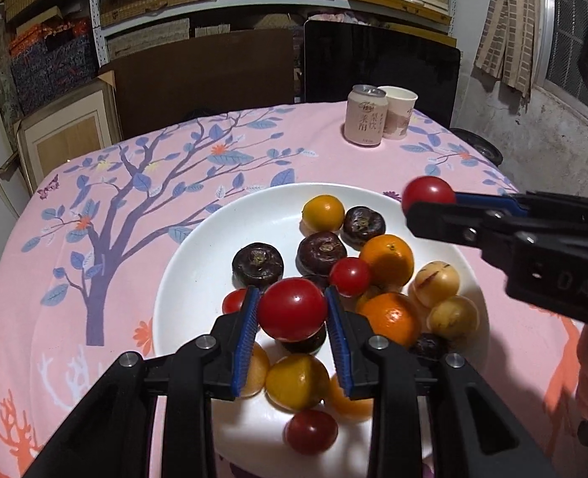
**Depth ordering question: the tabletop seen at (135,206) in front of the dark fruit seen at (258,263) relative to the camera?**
no

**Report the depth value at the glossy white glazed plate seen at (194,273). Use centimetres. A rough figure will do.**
About 20 cm.

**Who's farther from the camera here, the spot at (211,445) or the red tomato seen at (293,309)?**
the red tomato seen at (293,309)

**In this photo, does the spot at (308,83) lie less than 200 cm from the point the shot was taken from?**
yes

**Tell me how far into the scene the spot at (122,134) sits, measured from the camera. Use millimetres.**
I'd estimate 918 mm.

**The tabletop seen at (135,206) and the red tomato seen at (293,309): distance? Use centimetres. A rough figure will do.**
They're about 27 cm apart.

